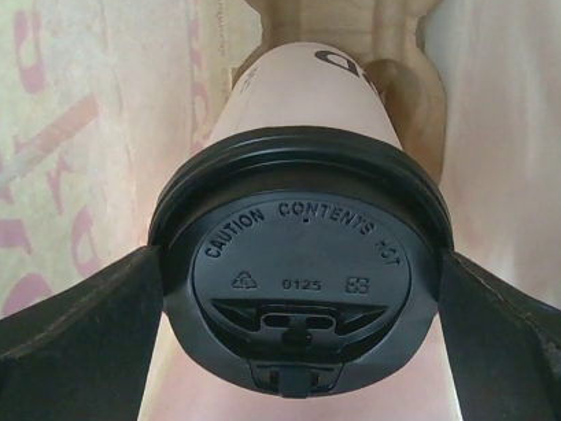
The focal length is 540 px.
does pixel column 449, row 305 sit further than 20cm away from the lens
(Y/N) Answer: N
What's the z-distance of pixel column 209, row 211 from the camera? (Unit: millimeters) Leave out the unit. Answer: 133
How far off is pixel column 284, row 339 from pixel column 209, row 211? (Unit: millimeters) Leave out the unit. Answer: 47
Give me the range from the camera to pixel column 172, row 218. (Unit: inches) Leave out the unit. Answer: 5.6
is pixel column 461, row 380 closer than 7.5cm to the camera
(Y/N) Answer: N
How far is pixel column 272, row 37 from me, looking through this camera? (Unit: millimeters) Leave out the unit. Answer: 237
